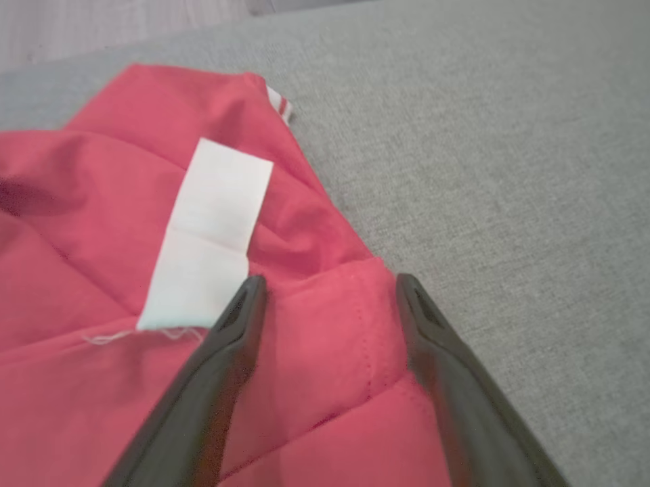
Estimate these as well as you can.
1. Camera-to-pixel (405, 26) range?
21.2 centimetres
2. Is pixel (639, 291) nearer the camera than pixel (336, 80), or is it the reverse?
Pixel (639, 291)
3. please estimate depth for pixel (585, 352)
12.9 centimetres
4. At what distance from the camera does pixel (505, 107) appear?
18.1 centimetres
